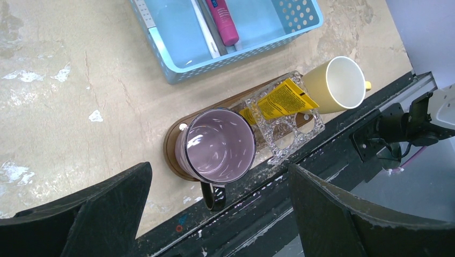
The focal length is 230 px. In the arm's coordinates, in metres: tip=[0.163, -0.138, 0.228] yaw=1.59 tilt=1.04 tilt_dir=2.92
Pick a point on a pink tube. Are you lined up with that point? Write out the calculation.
Pink tube: at (220, 10)
Going straight down, the gripper lands at: (171, 166)
Gap right in the picture: about 0.068 m
Gap up in the picture: about 0.260 m
Picture right, in the arm's axes = (cos(yaw), sin(yaw)) = (cos(1.59), sin(1.59)) = (-0.019, 1.000)
Picture up, in the arm's axes = (-sin(yaw), cos(yaw)) = (-1.000, -0.019)
Move = gap right * picture right + gap up * picture up = 0.068 * (-0.019, 1.000) + 0.260 * (-1.000, -0.019) = (-0.261, 0.063) m
New position = tip + move = (0.163, -0.138) + (-0.261, 0.063) = (-0.098, -0.075) m
Distance to move = sqrt((-0.261)^2 + 0.063^2) = 0.268 m
Lined up (within 0.02 m)? 0.268 >= 0.02, so no
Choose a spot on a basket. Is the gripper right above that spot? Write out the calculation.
Basket: at (270, 21)
Going straight down, the gripper lands at: (171, 166)
Gap right in the picture: about 0.184 m
Gap up in the picture: about 0.288 m
Picture right, in the arm's axes = (cos(yaw), sin(yaw)) = (cos(1.59), sin(1.59)) = (-0.019, 1.000)
Picture up, in the arm's axes = (-sin(yaw), cos(yaw)) = (-1.000, -0.019)
Move = gap right * picture right + gap up * picture up = 0.184 * (-0.019, 1.000) + 0.288 * (-1.000, -0.019) = (-0.291, 0.179) m
New position = tip + move = (0.163, -0.138) + (-0.291, 0.179) = (-0.128, 0.041) m
Distance to move = sqrt((-0.291)^2 + 0.179^2) = 0.342 m
Lined up (within 0.02 m)? 0.342 >= 0.02, so no
